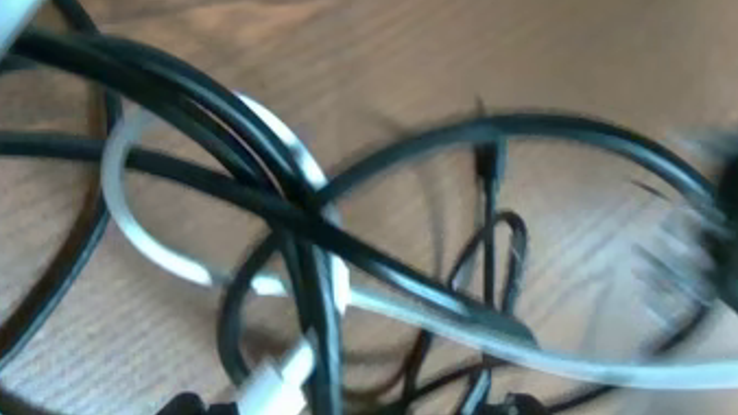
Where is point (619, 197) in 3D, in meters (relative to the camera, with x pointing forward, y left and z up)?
(0.369, -0.129, 0.005)

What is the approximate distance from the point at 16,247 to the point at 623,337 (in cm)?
30.6

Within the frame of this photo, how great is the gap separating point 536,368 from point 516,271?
0.04 m

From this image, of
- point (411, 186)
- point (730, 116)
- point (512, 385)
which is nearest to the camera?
point (411, 186)

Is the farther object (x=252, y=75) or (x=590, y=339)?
(x=590, y=339)

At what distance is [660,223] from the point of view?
15.80 inches

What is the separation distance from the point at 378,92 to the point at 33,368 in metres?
0.14

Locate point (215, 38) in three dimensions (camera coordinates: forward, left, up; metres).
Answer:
(0.212, 0.047, 0.051)

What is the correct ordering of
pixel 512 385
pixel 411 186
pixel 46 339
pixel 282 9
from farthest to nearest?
pixel 512 385 → pixel 411 186 → pixel 282 9 → pixel 46 339

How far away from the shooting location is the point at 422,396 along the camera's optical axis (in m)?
0.28

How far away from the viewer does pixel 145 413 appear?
20.3 cm

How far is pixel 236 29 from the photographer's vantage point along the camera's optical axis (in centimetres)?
21.7

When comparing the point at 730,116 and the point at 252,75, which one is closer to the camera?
the point at 252,75

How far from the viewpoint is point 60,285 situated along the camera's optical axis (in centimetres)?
18.4

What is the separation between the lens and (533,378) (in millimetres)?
325

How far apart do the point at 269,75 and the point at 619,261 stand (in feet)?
0.75

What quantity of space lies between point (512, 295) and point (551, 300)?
0.104ft

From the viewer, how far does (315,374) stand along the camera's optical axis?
0.14 m

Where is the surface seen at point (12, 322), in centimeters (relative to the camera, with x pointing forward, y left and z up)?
(17.8, 9.0, -2.9)

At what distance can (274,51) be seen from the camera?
0.23 metres

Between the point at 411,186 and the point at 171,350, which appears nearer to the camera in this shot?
the point at 171,350

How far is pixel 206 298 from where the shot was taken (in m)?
0.21

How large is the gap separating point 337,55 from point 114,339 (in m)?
0.12
